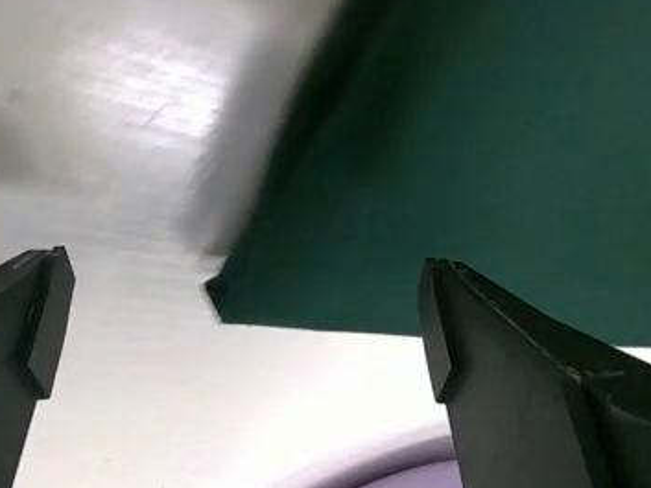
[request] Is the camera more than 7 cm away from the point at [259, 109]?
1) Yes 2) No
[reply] 1)
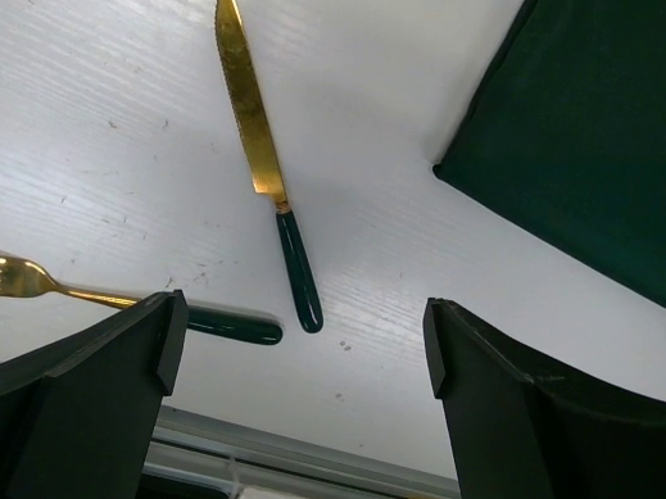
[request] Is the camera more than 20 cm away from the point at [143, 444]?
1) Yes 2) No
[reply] 2)
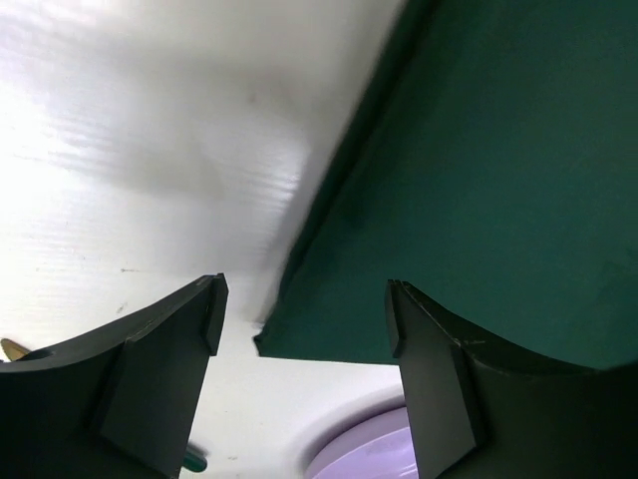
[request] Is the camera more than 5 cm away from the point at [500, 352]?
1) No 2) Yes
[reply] 2)
